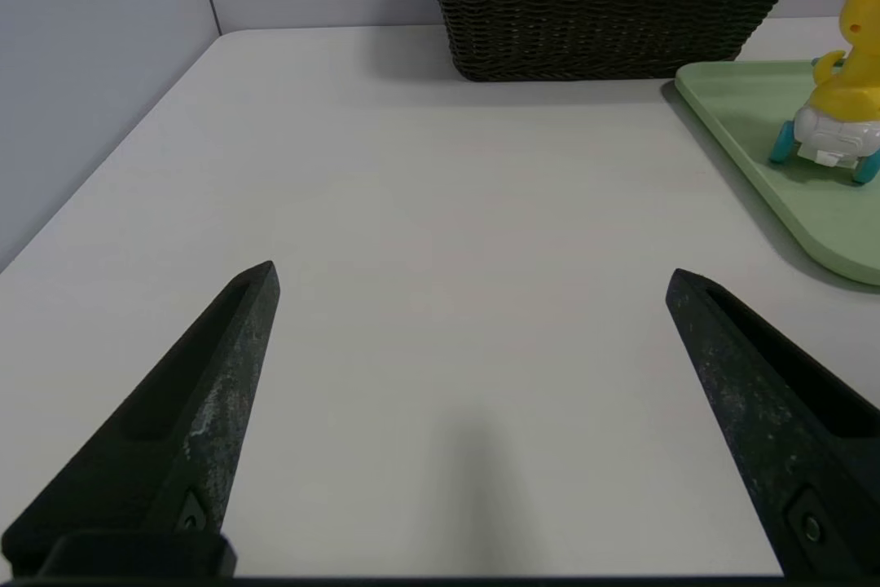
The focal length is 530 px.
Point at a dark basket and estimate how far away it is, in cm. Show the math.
Position in the image: (520, 39)
Edges: (450, 40), (745, 40)
Size in pixels = 745 - 450 = 295 px
True size ~ 23.5 cm
Depth = focal length * true size / size in pixels = 530 * 23.5 / 295 = 42.2 cm
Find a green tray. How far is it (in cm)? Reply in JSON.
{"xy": [872, 229], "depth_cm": 27.7}
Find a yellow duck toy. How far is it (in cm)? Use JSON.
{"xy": [839, 127], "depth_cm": 29.7}
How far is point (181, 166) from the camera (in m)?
0.367
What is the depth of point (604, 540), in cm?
17.1
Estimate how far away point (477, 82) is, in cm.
44.9
